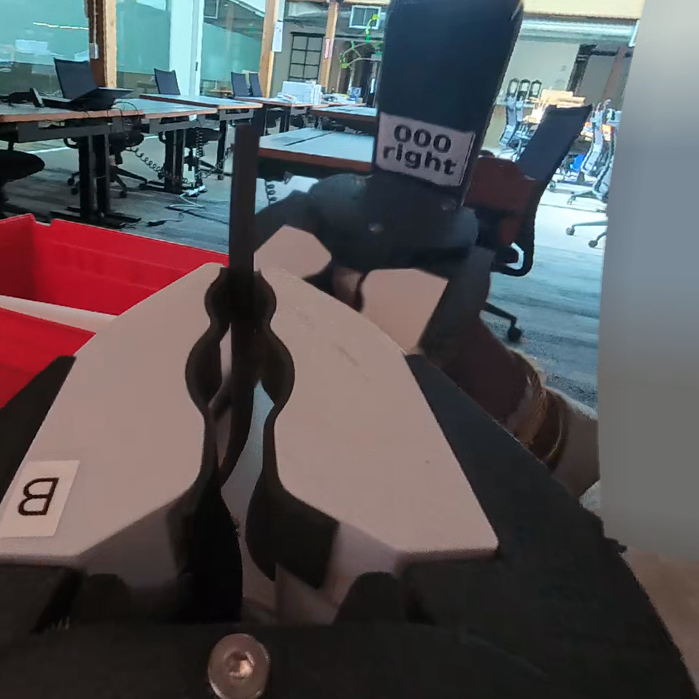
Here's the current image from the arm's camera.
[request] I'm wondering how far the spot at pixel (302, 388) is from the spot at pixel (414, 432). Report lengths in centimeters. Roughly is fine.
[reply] 2 centimeters.
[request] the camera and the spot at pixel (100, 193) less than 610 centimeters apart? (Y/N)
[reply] Y.
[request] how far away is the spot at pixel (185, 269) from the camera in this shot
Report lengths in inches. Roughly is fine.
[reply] 20 inches.
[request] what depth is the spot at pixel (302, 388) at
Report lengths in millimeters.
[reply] 89 millimeters.
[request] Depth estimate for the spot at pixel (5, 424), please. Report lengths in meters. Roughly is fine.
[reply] 0.07 meters.
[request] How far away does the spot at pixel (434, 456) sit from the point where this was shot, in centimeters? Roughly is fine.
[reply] 8 centimeters.
